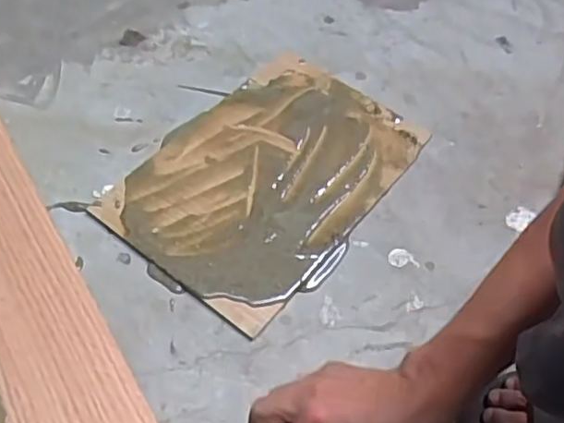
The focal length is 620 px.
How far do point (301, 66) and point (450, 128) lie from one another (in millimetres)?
201

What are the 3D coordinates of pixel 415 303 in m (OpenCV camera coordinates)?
(0.133, 0.092, 0.621)

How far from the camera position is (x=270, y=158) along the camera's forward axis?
27.80 inches

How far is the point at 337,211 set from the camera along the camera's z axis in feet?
2.201

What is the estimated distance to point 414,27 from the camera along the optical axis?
34.61 inches

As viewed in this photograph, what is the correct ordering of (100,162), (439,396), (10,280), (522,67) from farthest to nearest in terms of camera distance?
(522,67) → (100,162) → (10,280) → (439,396)

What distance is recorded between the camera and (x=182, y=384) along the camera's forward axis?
1.816 ft

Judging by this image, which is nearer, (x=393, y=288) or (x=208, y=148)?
(x=393, y=288)

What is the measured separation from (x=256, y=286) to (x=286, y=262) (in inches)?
1.58

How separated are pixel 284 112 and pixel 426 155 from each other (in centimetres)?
17.7

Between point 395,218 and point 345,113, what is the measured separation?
155 millimetres

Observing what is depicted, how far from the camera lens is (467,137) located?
75.6 centimetres

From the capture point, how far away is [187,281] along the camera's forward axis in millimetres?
608

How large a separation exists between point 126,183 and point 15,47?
0.915ft

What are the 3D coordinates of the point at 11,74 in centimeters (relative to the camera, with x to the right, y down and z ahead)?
(-33.2, -16.8, 76.3)

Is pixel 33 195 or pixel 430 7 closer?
pixel 33 195

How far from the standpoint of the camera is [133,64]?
0.786 meters

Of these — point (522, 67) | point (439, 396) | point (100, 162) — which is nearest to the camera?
point (439, 396)

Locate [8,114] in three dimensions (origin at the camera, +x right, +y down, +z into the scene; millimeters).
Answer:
(-318, -112, 722)

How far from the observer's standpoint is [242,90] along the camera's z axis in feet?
2.508

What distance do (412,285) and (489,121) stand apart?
268 mm

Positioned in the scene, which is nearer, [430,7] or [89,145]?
[89,145]

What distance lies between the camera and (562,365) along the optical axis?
0.279m
